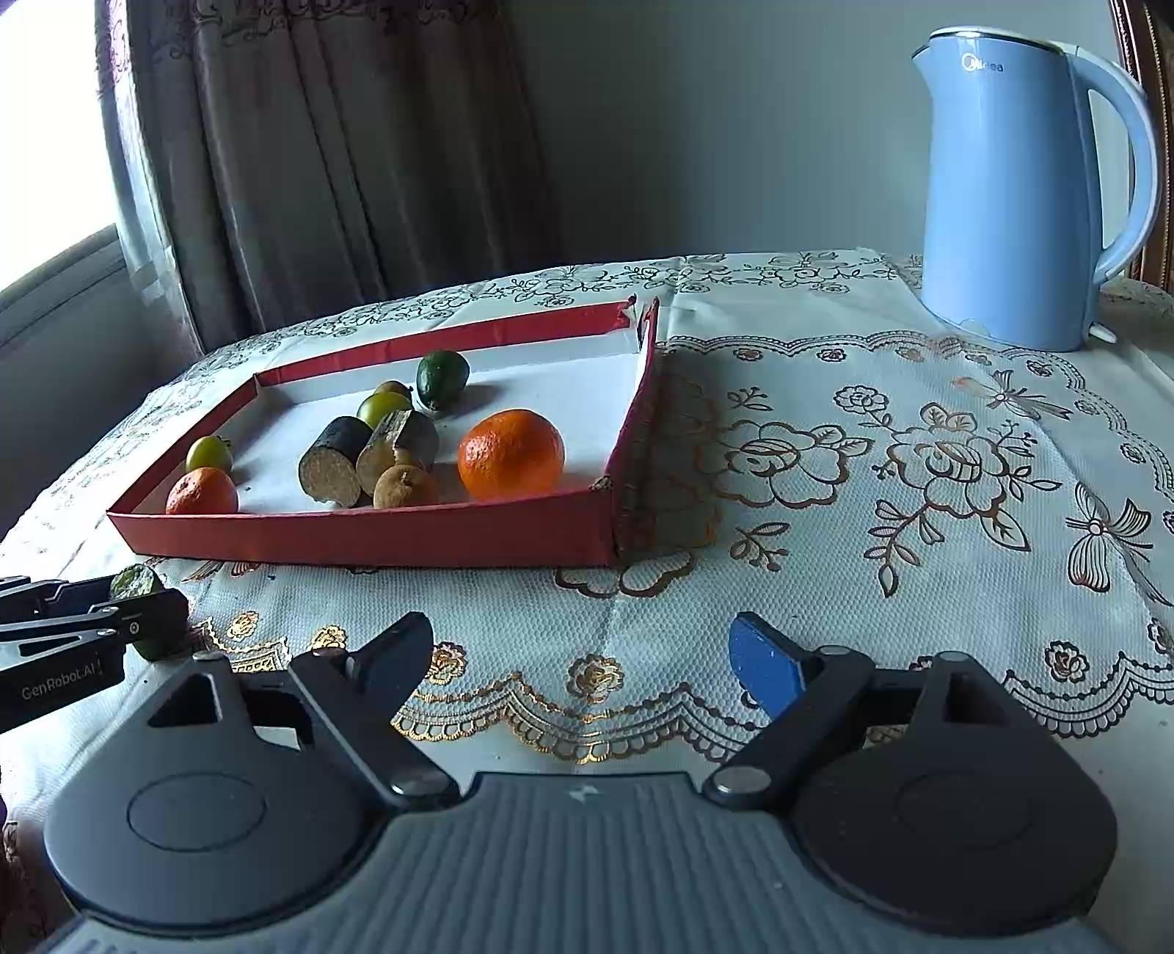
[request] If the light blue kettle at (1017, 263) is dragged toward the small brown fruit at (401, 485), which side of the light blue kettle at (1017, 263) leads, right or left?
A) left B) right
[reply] A
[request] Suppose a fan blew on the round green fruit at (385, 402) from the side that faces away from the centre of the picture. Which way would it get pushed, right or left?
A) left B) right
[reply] B
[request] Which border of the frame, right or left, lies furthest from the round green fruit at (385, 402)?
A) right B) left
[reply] A
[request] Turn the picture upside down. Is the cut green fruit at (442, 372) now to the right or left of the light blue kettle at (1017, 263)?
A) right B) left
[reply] A
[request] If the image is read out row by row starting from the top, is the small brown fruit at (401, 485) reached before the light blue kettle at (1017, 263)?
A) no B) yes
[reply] A
